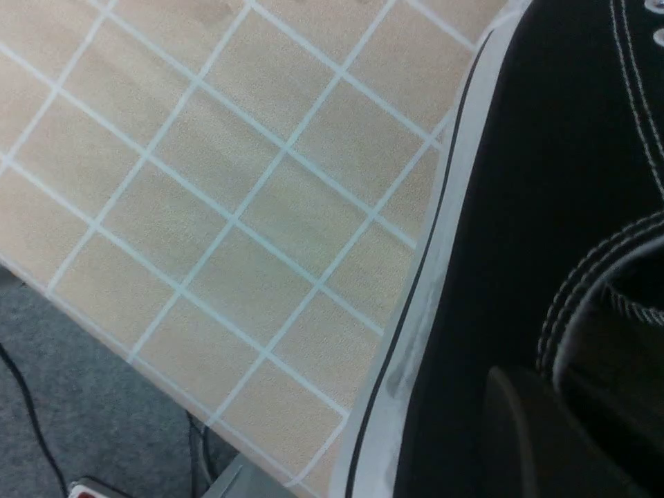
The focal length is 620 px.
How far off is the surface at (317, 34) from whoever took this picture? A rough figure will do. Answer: Maybe 0.27 metres.
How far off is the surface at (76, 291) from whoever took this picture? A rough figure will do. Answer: Maybe 0.28 metres.
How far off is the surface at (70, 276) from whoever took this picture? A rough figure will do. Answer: Maybe 0.28 metres.
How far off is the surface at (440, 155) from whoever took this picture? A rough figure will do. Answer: Maybe 0.27 metres.
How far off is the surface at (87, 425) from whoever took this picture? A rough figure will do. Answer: Maybe 1.07 metres.
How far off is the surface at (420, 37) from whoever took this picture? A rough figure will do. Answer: Maybe 0.27 metres.
